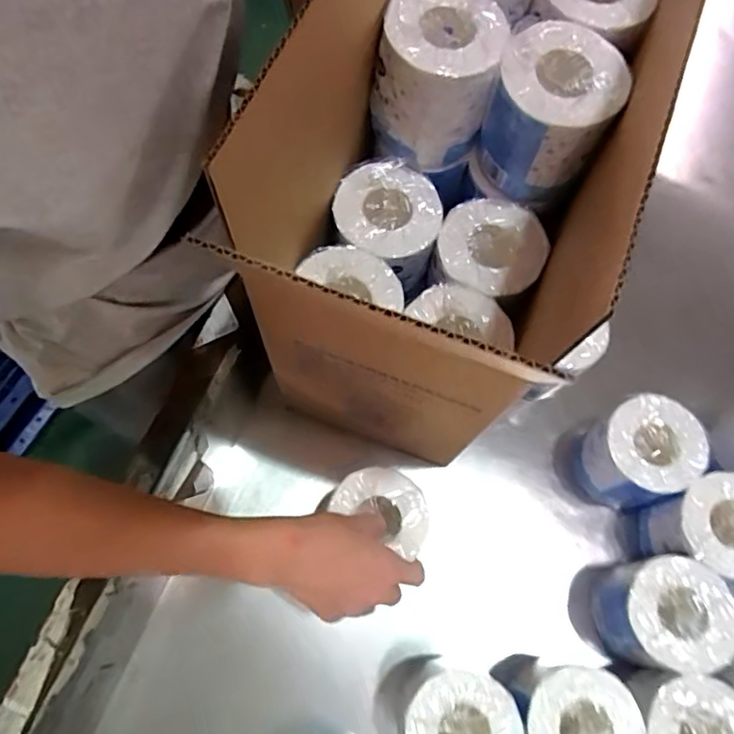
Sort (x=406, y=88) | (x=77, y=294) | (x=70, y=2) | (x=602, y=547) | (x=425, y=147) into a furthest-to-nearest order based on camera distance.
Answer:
(x=602, y=547) > (x=425, y=147) > (x=406, y=88) > (x=77, y=294) > (x=70, y=2)

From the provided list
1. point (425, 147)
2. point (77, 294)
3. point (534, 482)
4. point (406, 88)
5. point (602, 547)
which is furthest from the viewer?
point (534, 482)

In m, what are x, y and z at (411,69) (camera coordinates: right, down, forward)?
(0.033, -0.221, 0.434)

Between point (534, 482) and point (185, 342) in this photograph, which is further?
point (534, 482)

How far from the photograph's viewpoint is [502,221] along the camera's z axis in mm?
515

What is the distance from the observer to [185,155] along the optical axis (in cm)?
33.2

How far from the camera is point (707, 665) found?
50.1 cm

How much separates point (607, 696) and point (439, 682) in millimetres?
141

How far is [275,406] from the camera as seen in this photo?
676 millimetres

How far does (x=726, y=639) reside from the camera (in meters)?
0.51

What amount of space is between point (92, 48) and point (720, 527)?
0.60 metres

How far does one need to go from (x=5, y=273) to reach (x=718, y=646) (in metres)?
0.61

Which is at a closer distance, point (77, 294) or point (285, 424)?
point (77, 294)

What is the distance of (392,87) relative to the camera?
46.4 centimetres

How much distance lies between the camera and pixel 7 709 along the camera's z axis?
442 mm

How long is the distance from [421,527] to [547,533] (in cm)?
20.5

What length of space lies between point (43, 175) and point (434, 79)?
30.7 centimetres

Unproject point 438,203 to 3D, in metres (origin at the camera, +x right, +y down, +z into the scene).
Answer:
(0.063, -0.145, 0.519)

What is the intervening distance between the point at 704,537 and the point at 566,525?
15.3 cm

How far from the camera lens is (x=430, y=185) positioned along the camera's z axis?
1.719 ft

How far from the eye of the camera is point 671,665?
501 millimetres

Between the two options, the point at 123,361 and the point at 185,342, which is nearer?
the point at 123,361

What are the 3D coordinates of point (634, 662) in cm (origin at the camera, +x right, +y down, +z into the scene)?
(25.6, 28.2, 55.8)
